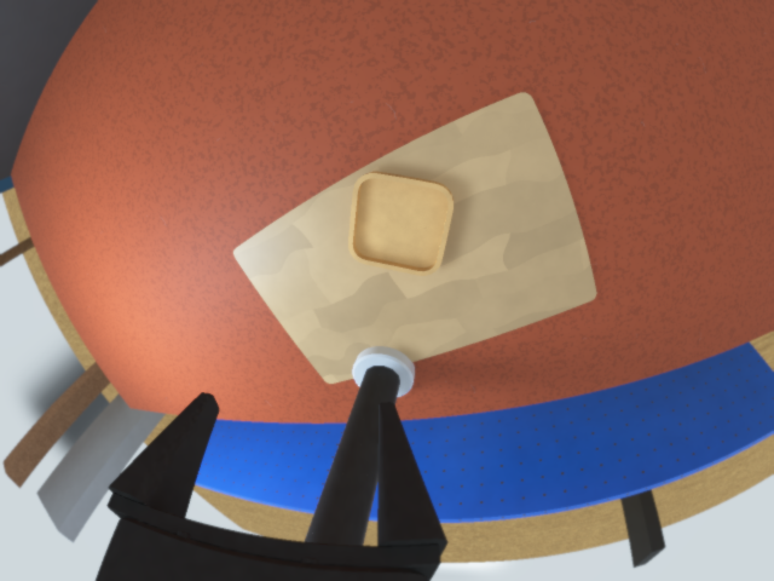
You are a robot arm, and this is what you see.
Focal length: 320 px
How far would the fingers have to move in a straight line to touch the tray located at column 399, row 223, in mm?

277 mm

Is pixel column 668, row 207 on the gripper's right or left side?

right

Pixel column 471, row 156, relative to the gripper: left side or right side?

right

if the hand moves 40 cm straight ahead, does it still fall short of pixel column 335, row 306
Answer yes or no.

no

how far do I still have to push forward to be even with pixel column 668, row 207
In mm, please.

208 mm

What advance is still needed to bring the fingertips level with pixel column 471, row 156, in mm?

257 mm

